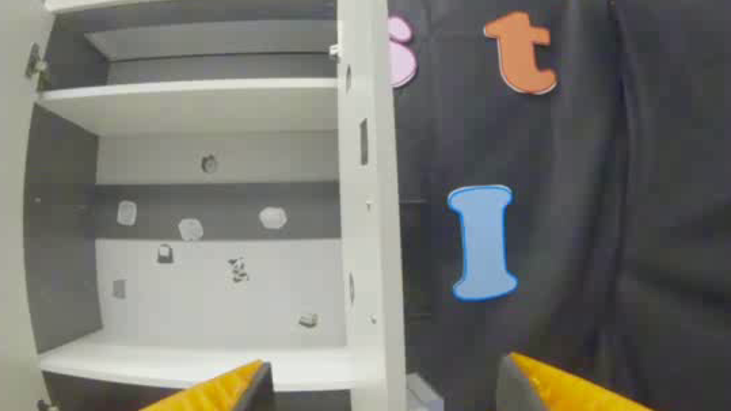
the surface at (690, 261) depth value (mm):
857
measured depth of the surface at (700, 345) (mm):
796
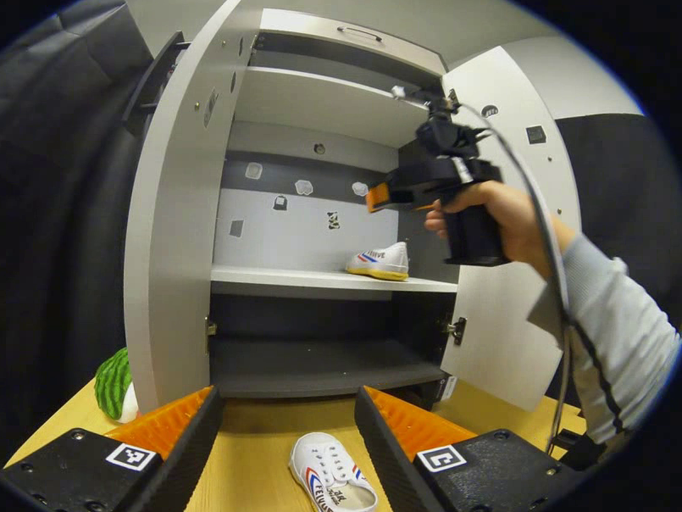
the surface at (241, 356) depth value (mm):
506
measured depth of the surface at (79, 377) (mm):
460
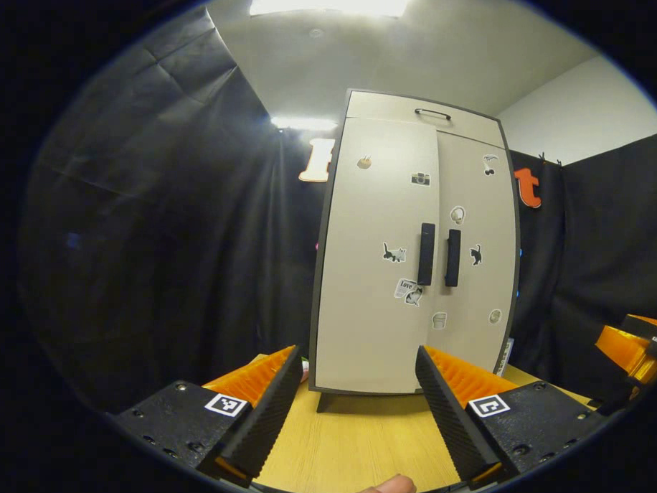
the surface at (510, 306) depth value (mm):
520
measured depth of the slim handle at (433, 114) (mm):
569
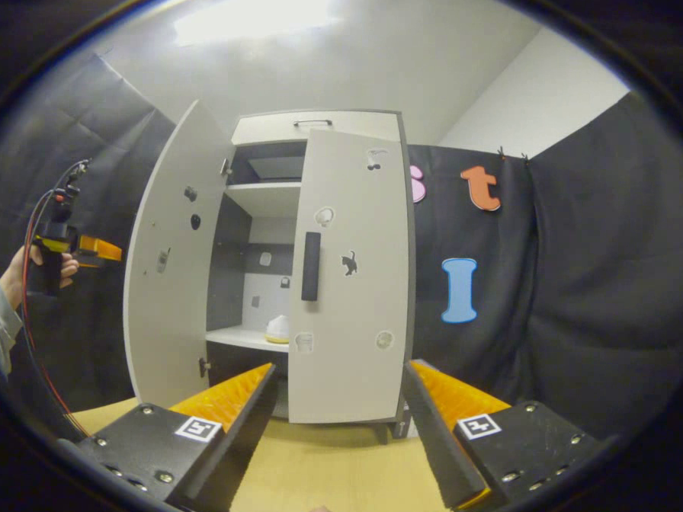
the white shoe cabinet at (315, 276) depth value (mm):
504
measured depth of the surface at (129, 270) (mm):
345
